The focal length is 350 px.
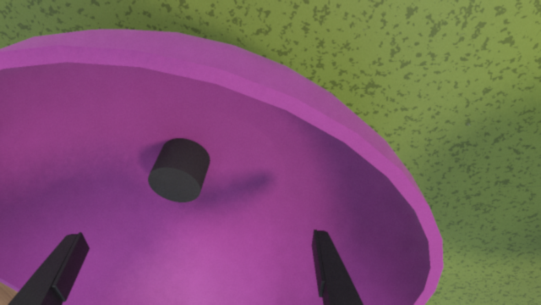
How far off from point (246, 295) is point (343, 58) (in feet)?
0.387

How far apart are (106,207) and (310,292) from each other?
96mm

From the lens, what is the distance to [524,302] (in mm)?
193

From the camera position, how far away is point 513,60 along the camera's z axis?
99mm

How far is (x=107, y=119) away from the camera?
124 millimetres

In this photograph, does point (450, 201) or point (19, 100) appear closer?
point (19, 100)

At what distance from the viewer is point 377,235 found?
121mm

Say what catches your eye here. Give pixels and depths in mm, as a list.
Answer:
- cap (179, 170): 118 mm
- bowl (246, 200): 150 mm

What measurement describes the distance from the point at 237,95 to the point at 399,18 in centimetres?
5.1

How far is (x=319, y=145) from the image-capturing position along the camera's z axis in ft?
0.385

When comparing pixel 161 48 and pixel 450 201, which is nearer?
pixel 161 48

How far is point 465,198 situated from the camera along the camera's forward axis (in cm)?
14.0

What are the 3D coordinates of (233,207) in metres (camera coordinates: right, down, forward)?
(-0.016, 0.024, 0.154)

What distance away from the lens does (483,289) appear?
18.8cm

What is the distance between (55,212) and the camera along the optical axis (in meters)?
0.138

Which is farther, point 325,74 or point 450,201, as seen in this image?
point 450,201

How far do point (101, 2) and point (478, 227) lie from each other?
16.6cm

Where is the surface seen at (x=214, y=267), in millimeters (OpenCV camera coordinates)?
(-27, 55, 169)
